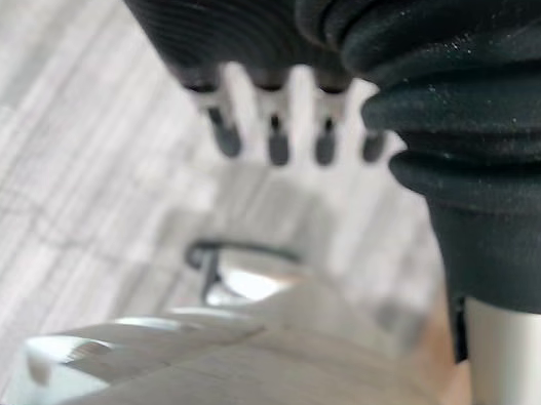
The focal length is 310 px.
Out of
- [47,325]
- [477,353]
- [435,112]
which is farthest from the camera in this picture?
[47,325]

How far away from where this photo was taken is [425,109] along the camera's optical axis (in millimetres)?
62

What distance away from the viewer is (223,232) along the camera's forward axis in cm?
54.3

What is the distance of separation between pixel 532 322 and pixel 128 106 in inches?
23.51

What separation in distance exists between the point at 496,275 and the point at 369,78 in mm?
58

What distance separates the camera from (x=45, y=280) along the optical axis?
503 millimetres

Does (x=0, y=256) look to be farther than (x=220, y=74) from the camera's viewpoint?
Yes

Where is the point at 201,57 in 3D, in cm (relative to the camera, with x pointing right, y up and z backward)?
(-2.2, 4.7, -10.6)

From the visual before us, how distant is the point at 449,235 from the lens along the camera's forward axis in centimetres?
8.4

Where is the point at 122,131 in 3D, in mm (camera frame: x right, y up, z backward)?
(-245, 117, -544)

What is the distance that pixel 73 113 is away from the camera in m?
0.538

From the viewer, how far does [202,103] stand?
13.8cm

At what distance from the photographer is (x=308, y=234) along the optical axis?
56.4 centimetres

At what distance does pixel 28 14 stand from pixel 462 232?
717 millimetres

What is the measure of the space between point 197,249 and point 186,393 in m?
0.430

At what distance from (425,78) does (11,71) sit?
673 millimetres

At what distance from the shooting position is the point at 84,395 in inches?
4.60

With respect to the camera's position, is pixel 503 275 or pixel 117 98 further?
pixel 117 98

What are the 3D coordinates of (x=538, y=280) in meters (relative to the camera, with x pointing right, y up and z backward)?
(0.059, -0.017, -0.064)

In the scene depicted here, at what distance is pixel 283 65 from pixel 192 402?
124mm

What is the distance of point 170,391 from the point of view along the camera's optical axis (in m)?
0.115

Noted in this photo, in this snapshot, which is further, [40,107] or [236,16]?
[40,107]

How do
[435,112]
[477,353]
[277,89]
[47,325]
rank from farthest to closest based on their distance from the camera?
[47,325], [277,89], [477,353], [435,112]
